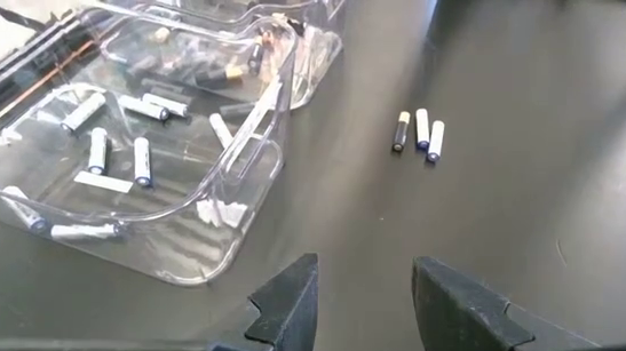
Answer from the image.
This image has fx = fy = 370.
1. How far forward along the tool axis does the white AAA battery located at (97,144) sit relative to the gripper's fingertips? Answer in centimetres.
20.0 cm
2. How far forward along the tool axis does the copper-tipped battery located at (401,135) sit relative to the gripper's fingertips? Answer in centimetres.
23.7 cm
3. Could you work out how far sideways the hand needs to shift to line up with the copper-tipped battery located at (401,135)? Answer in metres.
Right: 0.051 m
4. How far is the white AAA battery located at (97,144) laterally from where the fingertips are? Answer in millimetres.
Left: 200 mm
